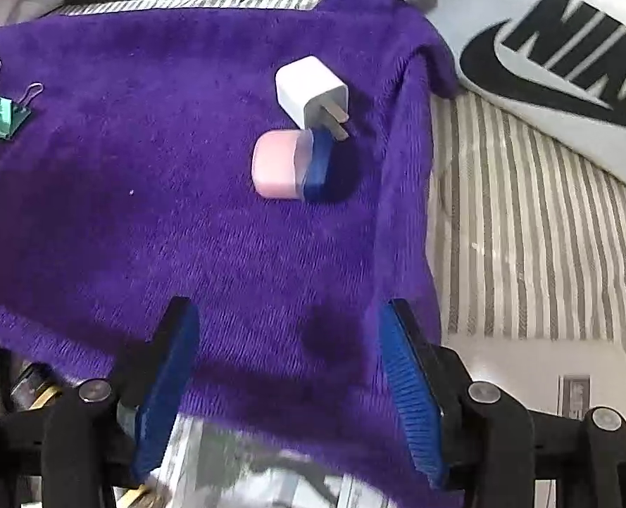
[INFO] distance camera to pixel (318,217): 19 cm
[INFO] Euclidean distance the charger at pixel (309,89) to the bag at pixel (598,1): 14 cm
[INFO] farther object (pixel (329,490) | pixel (67,314)): Pixel (67,314)
[INFO] the charger at pixel (309,89) to pixel (203,442) depth separation: 4 cm
